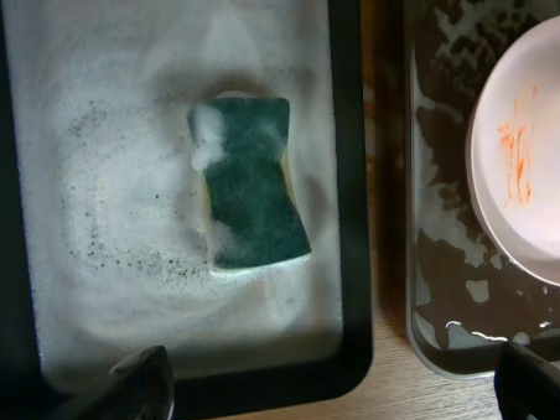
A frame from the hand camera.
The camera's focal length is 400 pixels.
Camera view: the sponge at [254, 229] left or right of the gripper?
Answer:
left
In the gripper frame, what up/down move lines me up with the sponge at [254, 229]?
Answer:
2.4cm down
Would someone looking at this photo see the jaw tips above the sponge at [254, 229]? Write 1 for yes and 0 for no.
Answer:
0
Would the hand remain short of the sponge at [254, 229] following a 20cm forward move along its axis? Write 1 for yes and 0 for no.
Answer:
0
